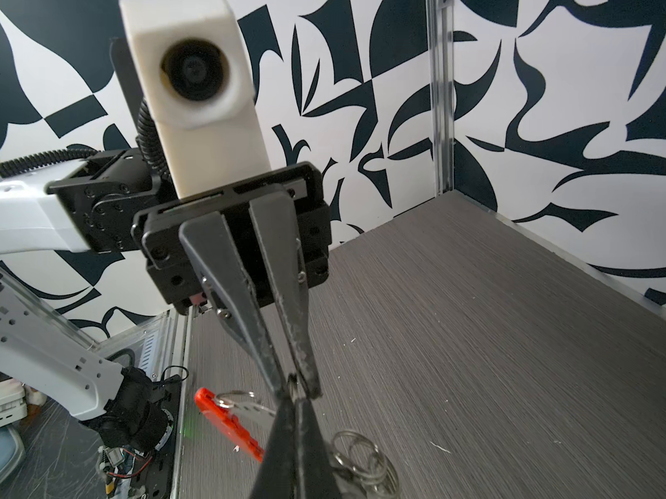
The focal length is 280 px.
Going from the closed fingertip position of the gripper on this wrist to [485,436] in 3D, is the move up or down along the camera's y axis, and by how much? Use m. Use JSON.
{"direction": "down", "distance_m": 0.163}

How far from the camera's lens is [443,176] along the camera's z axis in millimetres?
764

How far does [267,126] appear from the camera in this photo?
0.57 meters

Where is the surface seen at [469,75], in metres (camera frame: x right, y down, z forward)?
(0.262, -0.321, 0.592)

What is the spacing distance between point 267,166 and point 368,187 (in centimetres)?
61.2

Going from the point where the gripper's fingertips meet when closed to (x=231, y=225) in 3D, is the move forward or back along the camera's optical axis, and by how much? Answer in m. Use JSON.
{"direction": "forward", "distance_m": 0.037}

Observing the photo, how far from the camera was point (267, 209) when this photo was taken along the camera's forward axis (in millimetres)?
126

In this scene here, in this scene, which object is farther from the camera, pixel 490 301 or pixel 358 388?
pixel 490 301

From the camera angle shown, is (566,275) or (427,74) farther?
(427,74)

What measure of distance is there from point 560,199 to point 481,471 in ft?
1.40

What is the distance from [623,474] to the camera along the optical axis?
32.2 cm

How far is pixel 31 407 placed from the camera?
0.53m

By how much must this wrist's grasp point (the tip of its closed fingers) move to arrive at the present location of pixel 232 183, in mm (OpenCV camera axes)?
(-38, -83, 43)

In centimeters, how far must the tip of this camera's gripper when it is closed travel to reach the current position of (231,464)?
42.1

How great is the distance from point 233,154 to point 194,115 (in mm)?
29

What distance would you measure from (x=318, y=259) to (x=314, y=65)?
19.96 inches

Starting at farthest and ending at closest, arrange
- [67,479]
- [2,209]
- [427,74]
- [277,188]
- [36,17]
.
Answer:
[427,74]
[67,479]
[36,17]
[2,209]
[277,188]

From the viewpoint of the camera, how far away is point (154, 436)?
1.376 ft

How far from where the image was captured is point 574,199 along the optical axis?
50.8 centimetres

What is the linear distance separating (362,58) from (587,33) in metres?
0.33

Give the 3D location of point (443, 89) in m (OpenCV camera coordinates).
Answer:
(0.234, -0.325, 0.646)

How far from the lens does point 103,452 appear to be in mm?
438

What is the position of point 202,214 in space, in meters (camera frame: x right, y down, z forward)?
(-0.060, -0.015, 0.122)

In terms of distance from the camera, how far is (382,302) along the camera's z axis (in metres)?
0.55

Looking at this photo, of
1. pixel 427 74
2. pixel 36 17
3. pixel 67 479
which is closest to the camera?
pixel 36 17

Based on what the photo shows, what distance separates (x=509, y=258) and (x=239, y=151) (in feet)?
1.83
